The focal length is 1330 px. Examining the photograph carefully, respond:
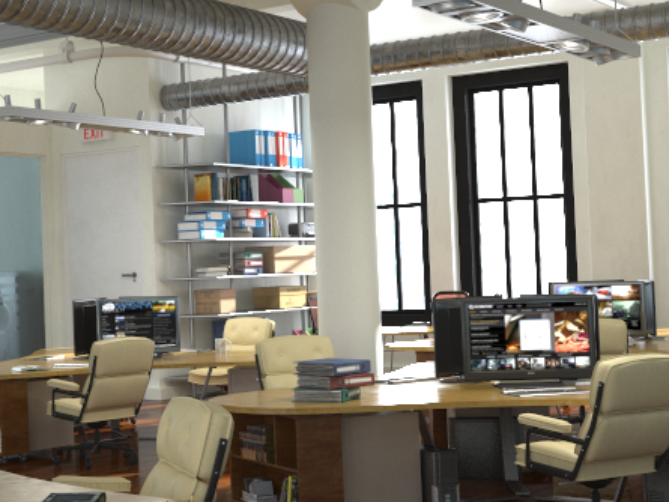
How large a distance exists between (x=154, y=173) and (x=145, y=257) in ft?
3.31

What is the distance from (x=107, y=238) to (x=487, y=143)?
388 inches

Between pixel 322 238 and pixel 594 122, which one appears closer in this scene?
pixel 322 238

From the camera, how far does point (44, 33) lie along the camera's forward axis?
13020 millimetres

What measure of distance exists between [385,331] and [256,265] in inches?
74.9

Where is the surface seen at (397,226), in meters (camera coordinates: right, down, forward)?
(0.81, -0.34, 18.68)

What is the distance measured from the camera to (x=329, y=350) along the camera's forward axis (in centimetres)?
1014

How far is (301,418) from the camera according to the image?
7650 mm

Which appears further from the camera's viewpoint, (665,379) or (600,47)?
(600,47)

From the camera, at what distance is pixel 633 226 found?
1667 centimetres

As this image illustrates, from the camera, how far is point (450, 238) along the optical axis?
18.0 m

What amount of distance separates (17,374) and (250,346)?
3604mm

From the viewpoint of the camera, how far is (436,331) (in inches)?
349

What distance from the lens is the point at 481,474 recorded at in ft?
32.1

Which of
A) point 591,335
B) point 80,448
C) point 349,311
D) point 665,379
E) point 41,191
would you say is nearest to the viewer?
point 665,379

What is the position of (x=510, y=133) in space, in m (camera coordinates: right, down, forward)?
(2.96, -2.05, 24.16)

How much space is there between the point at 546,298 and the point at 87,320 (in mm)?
4890

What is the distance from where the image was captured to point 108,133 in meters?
15.9

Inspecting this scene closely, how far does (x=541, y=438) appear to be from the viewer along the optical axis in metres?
9.98

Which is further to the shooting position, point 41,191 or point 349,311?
point 41,191

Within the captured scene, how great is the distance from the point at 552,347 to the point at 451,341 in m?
0.63

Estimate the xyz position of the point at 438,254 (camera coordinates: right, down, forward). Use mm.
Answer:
(1303, 46, 18078)

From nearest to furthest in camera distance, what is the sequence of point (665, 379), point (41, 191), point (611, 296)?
point (665, 379) → point (611, 296) → point (41, 191)
